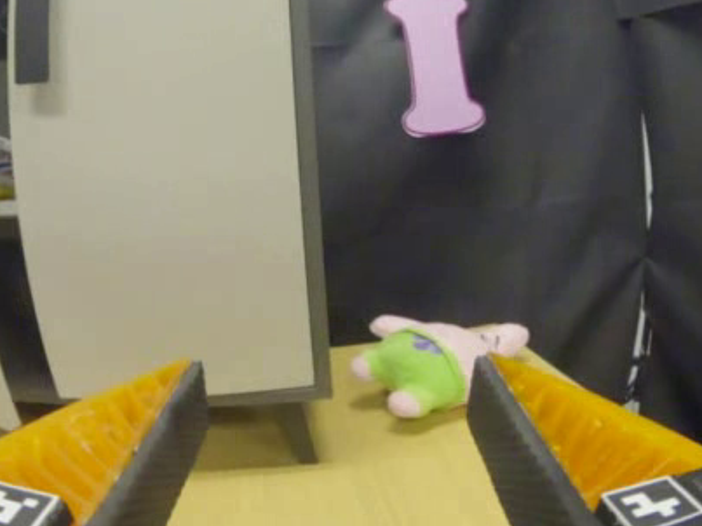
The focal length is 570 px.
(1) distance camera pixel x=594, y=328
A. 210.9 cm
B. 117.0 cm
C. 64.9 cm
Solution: B
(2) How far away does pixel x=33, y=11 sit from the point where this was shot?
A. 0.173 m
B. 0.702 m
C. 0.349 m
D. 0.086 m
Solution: C
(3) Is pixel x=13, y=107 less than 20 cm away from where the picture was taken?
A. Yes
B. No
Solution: B
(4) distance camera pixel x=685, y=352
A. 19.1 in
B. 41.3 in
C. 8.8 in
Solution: B
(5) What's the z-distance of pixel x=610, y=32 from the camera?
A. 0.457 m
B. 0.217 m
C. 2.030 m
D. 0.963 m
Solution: D
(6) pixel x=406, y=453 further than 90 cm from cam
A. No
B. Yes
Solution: A
